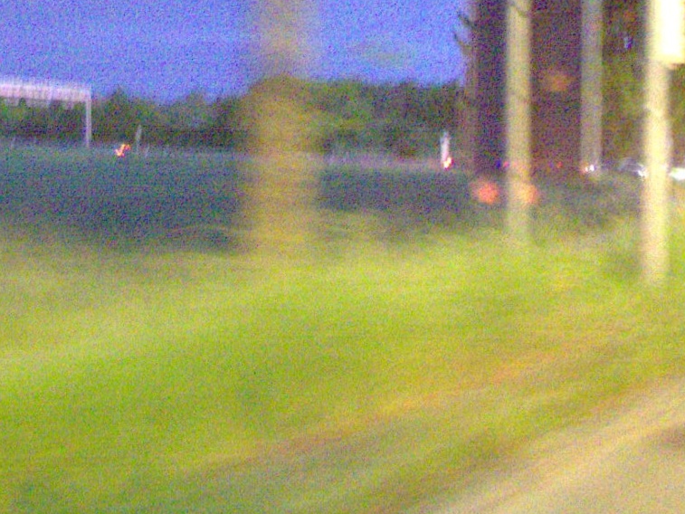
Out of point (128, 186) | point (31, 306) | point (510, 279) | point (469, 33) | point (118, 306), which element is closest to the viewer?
point (510, 279)

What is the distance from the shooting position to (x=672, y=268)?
905cm

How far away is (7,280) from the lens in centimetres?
1721

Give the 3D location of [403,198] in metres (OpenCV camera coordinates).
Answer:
(2.83, -2.78, 45.38)

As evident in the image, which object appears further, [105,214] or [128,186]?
[128,186]

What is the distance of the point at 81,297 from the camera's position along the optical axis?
1512 cm

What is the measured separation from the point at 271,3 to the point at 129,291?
1184 centimetres

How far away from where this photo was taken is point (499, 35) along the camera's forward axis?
10767 millimetres

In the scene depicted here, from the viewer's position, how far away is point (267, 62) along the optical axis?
5.97 meters

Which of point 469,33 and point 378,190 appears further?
point 378,190

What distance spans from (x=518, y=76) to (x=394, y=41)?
4.49 metres

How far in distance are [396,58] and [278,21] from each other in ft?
2.67

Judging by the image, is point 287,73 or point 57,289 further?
point 57,289

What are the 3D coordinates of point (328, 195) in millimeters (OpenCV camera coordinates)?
(-832, -3167, 48195)

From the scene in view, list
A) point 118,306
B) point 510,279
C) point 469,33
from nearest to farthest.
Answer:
point 510,279 < point 469,33 < point 118,306

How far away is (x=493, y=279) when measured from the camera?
6.45 m

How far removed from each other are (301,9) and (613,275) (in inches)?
143

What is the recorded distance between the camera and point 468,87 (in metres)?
11.1

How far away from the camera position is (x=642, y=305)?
8290mm

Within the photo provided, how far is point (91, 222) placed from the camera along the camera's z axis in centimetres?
2971

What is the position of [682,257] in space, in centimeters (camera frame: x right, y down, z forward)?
(318, -4, 946)

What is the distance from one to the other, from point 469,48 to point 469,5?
500 millimetres

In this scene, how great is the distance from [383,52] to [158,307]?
11024 mm
